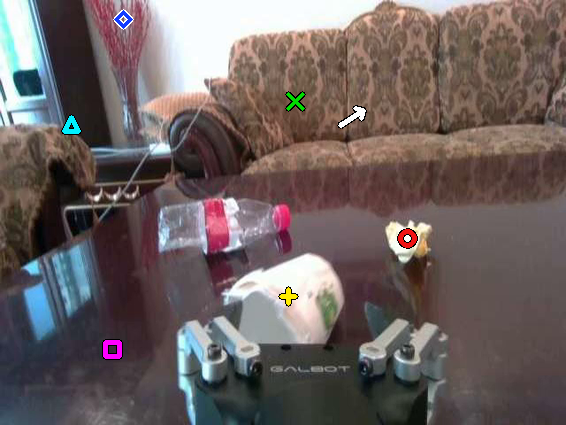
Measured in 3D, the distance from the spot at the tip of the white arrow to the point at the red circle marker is 1.47 m.
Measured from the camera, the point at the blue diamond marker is 2.08 m away.
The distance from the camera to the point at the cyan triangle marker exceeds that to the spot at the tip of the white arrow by 0.32 m.
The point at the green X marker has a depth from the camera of 1.74 m.
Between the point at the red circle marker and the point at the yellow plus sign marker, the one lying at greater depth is the point at the red circle marker.
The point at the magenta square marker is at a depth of 0.26 m.
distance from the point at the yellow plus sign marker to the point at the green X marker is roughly 1.64 m
